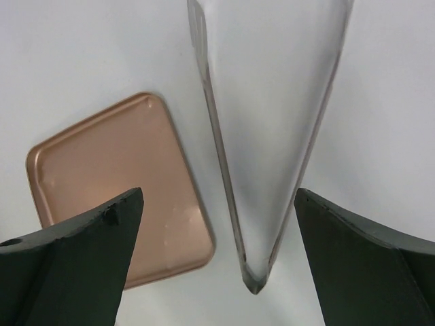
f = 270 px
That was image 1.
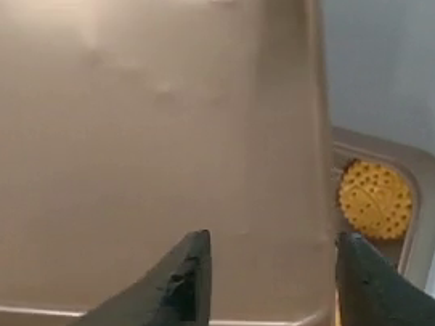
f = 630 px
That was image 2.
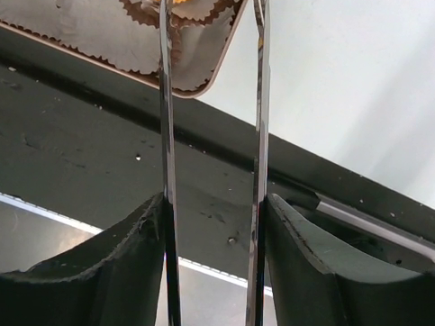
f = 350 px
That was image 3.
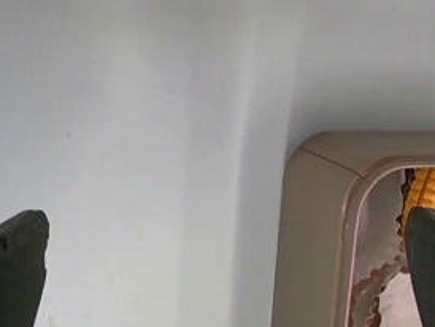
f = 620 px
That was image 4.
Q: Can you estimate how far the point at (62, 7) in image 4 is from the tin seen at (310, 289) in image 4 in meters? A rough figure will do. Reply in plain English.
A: The direct distance between the tin seen at (310, 289) in image 4 and the point at (62, 7) in image 4 works out to 0.15 m.
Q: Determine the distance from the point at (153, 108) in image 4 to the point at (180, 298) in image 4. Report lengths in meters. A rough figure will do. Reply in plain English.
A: Measured point to point, the point at (153, 108) in image 4 and the point at (180, 298) in image 4 are 0.09 m apart.
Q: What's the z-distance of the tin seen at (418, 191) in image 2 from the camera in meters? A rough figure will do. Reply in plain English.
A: As far as I can tell, the tin seen at (418, 191) in image 2 is 0.28 m from the camera.
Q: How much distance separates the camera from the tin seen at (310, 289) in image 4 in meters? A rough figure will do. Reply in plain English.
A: The camera is separated from the tin seen at (310, 289) in image 4 by 0.25 m.
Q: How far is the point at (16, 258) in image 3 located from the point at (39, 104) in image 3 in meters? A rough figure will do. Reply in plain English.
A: Straight-line distance, the point at (16, 258) in image 3 to the point at (39, 104) in image 3: 0.17 m.
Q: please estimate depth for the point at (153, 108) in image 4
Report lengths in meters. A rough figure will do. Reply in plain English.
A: The scene depth at the point at (153, 108) in image 4 is 0.25 m.
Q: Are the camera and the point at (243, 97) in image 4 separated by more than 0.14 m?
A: Yes.
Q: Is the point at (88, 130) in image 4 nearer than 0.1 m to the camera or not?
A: No.
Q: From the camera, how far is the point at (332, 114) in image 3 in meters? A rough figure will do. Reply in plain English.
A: The camera is separated from the point at (332, 114) in image 3 by 0.33 m.
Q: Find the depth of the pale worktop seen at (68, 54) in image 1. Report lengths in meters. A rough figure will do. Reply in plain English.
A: The depth of the pale worktop seen at (68, 54) in image 1 is 0.30 m.
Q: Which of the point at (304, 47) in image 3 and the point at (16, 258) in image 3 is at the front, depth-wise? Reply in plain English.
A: Of the point at (304, 47) in image 3 and the point at (16, 258) in image 3, the shallower in depth is the point at (304, 47) in image 3.
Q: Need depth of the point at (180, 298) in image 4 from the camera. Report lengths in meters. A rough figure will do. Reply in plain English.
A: The point at (180, 298) in image 4 has a depth from the camera of 0.28 m.
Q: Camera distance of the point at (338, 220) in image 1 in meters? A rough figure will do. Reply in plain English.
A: Relative to the camera, the point at (338, 220) in image 1 sits at a depth of 0.10 m.
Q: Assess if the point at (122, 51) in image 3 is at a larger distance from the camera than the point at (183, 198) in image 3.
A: No.
